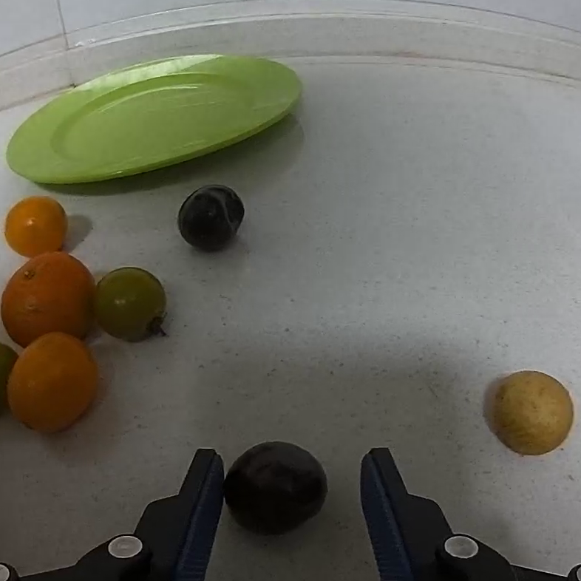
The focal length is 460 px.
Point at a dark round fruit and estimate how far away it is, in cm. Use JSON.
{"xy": [276, 485], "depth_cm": 11.2}
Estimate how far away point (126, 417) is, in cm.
15.0
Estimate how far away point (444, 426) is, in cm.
14.5
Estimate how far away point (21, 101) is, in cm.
37.9
